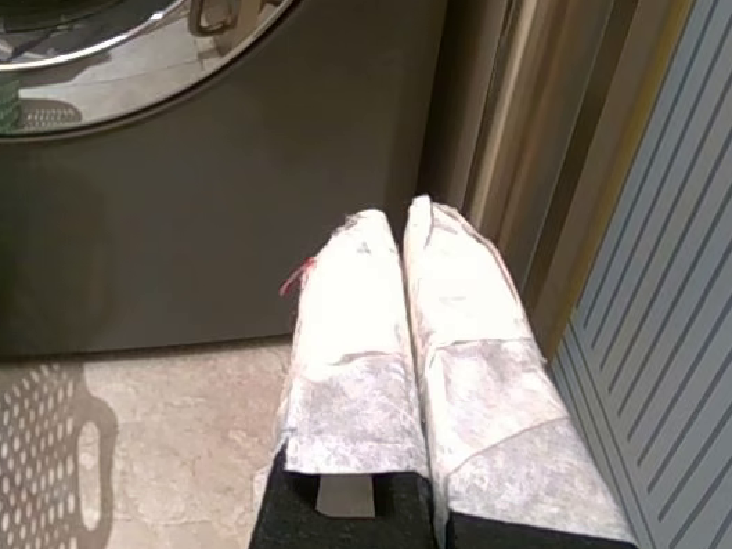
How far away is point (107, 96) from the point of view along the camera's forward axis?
651 mm

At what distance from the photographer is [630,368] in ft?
1.161

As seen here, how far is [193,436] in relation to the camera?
0.847m

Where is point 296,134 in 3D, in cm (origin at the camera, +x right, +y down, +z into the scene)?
(-5.7, -11.4, 73.0)

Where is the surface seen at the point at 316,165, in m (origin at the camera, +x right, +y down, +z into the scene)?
(-0.043, -0.093, 0.758)

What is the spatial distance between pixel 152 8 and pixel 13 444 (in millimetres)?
434

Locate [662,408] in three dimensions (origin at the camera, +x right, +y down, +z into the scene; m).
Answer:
(0.108, 0.049, 0.331)

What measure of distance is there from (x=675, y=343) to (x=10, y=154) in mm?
546

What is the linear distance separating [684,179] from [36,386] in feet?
2.338

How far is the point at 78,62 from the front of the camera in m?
0.626

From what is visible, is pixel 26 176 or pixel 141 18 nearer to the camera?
pixel 141 18

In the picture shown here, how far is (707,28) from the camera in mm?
285

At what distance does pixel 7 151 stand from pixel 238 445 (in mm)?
343

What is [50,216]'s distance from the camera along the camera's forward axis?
0.743 m

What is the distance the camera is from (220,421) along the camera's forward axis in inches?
33.93

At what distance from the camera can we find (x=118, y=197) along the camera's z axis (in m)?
0.739

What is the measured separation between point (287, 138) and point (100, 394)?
32.9 cm

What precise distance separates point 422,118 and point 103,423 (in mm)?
414

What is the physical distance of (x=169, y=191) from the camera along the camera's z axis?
74.4 centimetres
